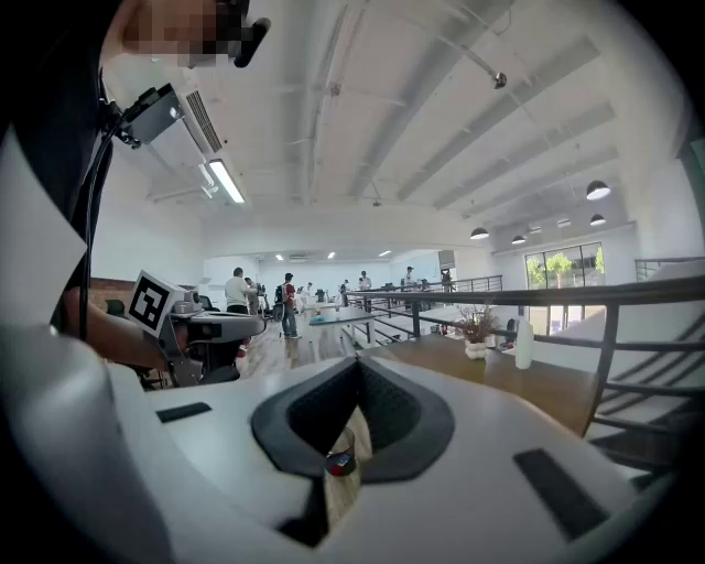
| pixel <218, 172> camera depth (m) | 1.69 |
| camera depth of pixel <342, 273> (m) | 5.60 |
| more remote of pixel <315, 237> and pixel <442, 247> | pixel <442, 247> |
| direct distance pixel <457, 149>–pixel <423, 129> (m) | 0.89 |
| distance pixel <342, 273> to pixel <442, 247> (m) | 3.54 |
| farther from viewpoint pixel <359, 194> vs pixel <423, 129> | pixel <359, 194> |
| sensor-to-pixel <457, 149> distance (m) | 2.58 |
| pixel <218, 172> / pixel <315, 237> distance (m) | 2.62 |
